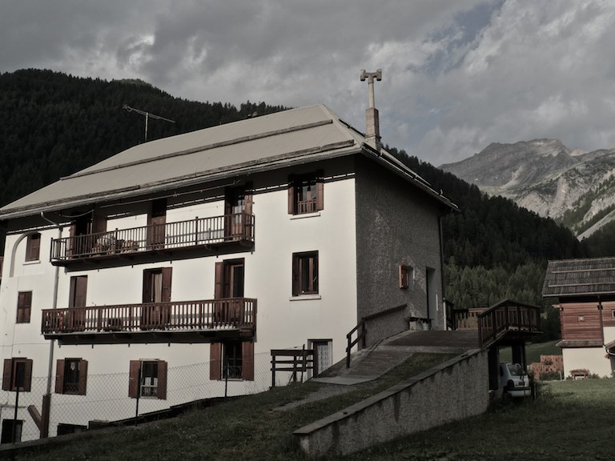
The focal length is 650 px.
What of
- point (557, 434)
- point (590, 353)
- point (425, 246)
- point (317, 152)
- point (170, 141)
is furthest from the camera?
point (590, 353)

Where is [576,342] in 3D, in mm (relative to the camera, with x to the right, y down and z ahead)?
(18943, 7877, 45035)

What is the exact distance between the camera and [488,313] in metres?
20.0

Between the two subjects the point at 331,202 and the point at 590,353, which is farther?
the point at 590,353

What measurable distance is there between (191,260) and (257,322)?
14.4 ft

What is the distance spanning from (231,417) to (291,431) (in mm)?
2368

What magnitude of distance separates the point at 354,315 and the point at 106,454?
11.1 m

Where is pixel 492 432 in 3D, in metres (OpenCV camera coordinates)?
(4.57, 4.98, 15.82)

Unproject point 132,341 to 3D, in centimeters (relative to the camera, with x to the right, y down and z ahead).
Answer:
(-736, 467, 2764)

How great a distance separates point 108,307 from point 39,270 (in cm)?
647

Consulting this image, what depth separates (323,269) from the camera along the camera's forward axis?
23324 millimetres

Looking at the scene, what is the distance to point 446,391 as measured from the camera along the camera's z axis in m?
16.7

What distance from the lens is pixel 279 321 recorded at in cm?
2381

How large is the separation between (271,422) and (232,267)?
40.2 ft

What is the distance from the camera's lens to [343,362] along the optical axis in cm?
2103

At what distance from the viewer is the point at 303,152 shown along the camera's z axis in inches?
928

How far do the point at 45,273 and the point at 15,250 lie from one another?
9.36 feet

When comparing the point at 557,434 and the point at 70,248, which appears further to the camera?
the point at 70,248

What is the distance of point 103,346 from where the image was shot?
28.6 meters

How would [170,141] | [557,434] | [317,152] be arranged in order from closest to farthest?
[557,434]
[317,152]
[170,141]

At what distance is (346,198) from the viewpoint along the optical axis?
76.3ft

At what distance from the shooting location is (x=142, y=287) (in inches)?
1104

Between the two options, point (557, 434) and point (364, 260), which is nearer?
point (557, 434)
